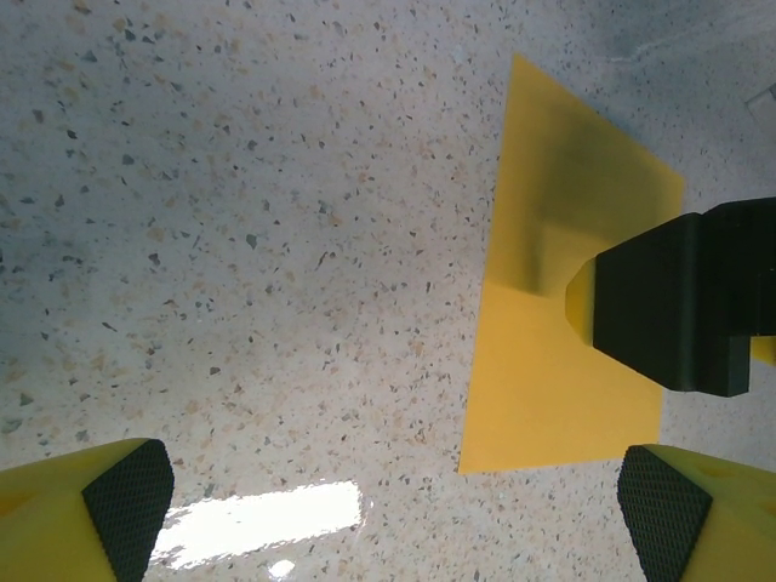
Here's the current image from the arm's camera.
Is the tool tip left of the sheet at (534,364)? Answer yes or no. Yes.
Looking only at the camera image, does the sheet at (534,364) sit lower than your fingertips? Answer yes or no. No.
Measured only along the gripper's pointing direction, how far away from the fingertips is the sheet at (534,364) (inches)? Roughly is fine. ~5 inches.
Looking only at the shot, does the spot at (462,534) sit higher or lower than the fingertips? Lower.
